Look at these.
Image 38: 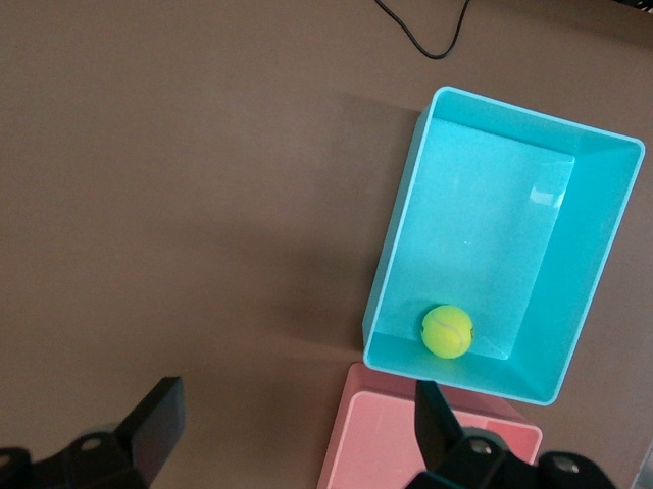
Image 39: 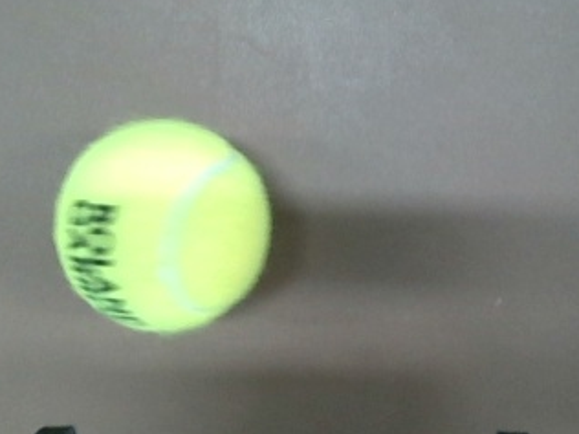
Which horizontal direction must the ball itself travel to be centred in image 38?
Left
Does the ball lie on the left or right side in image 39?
Left
